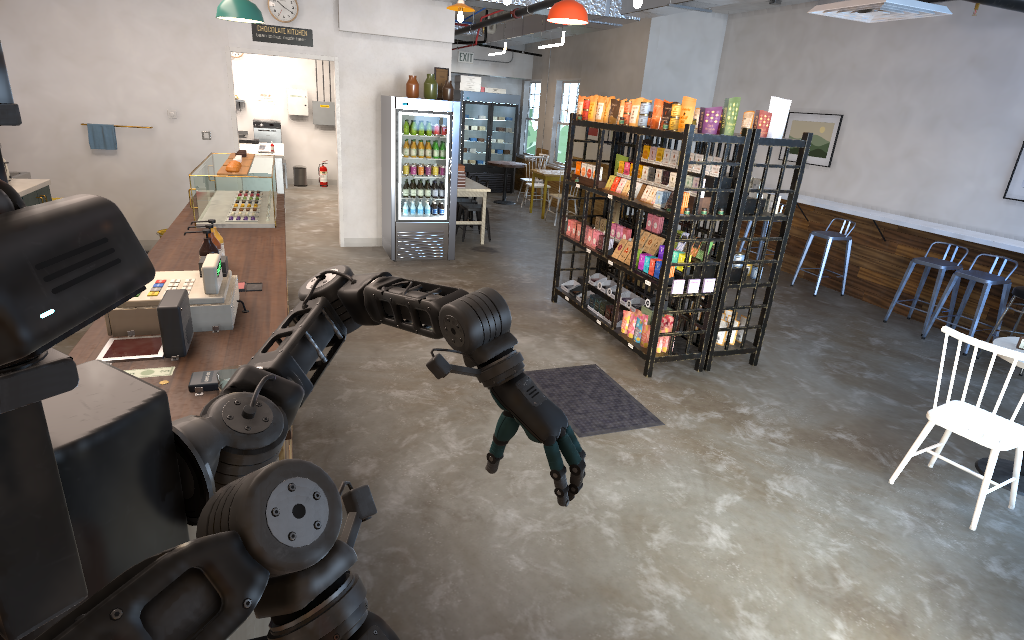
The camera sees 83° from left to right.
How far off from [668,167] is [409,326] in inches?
154.09

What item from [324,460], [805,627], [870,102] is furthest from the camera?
[870,102]

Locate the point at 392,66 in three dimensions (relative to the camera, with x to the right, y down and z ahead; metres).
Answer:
(-1.363, -2.892, 6.598)

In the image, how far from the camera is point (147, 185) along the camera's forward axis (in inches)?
243.31

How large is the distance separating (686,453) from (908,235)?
443.4cm

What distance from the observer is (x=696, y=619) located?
2227mm

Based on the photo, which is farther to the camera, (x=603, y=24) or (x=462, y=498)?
(x=603, y=24)

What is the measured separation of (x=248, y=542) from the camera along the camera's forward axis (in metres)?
0.344

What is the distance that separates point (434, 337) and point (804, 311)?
608.8cm

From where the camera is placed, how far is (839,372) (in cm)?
457.4

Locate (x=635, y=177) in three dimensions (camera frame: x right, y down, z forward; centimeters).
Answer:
(90.6, -104.5, 424.0)

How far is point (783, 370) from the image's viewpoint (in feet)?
14.868

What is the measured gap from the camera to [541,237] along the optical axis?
27.706 ft

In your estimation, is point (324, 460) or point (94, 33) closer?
point (324, 460)

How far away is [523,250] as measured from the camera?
761.8 centimetres

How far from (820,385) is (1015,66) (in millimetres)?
3506

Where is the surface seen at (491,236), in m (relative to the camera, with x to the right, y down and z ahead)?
(-0.293, -1.194, 8.268)

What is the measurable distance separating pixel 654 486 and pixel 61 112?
6.538 metres

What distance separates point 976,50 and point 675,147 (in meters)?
3.271

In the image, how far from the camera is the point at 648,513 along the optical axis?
2.796 metres

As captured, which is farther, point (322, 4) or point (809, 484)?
point (322, 4)

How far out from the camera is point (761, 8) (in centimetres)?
761.3

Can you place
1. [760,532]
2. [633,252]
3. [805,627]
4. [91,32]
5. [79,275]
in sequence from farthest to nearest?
[91,32] > [633,252] > [760,532] > [805,627] > [79,275]
